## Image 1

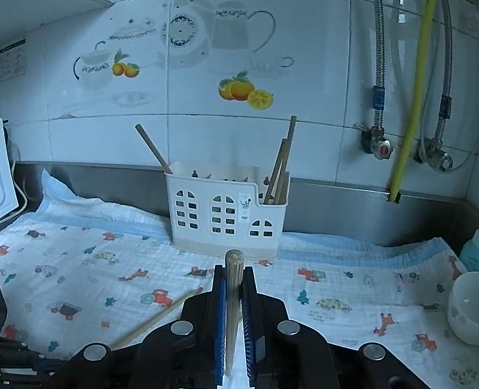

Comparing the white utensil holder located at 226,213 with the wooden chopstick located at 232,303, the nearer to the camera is the wooden chopstick.
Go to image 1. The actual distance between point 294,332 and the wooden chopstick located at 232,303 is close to 4.2 cm.
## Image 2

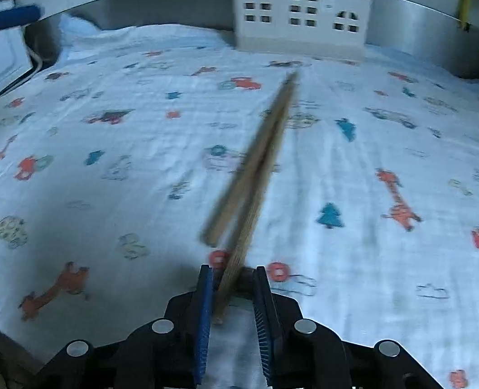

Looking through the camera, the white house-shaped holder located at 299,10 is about 31.1 cm away.
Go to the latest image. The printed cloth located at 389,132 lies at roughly 21.9 cm from the camera.
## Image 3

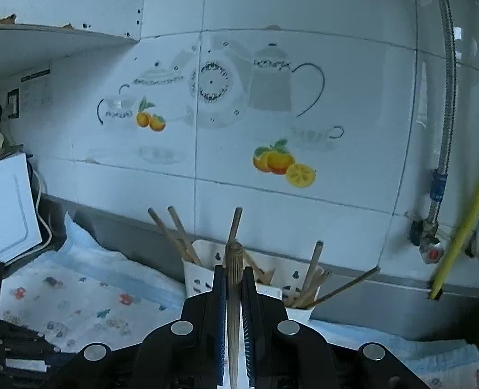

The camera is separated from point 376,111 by 34.9 cm.
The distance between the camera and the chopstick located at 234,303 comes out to 11.7 cm.
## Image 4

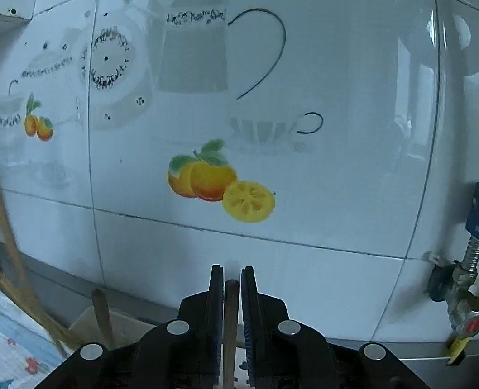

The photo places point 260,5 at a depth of 19.3 cm.
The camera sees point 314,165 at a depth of 22.2 cm.
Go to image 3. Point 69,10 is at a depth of 26.6 cm.
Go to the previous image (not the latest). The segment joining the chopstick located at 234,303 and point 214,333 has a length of 4.1 cm.
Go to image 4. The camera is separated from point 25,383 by 22.6 cm.
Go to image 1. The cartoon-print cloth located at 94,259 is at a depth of 43.0 cm.
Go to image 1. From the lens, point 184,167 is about 47.6 cm away.
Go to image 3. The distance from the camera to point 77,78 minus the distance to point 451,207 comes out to 15.2 cm.
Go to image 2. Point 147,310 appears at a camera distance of 12.0 cm.
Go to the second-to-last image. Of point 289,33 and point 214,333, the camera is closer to point 214,333.
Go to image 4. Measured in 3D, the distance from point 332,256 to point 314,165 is 8.5 cm.
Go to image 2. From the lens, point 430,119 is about 24.3 cm away.
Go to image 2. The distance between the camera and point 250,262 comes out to 13.8 cm.
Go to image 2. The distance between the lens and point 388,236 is 14.5 cm.
